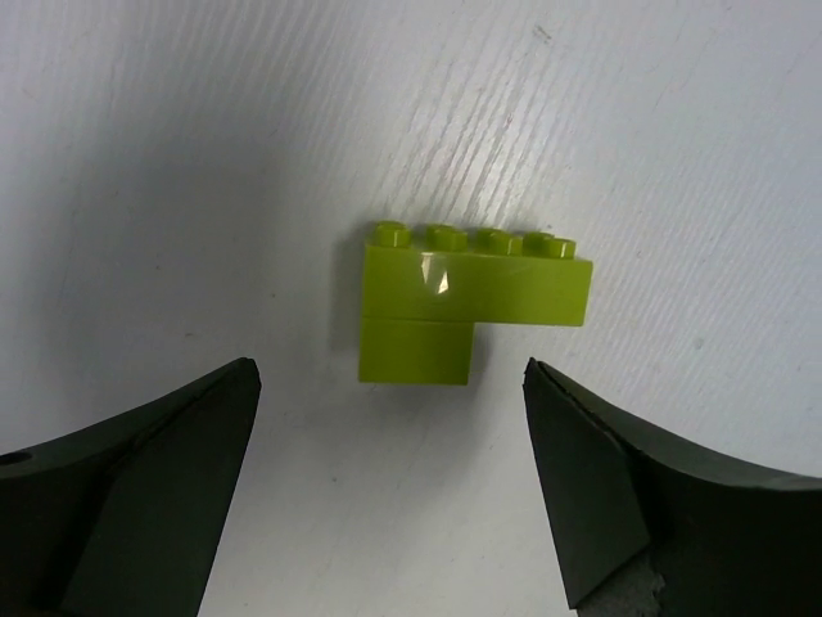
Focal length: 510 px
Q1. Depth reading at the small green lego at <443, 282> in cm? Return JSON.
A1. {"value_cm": 13.6}

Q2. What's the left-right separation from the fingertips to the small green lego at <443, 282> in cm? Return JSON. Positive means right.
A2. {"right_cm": 1.5}

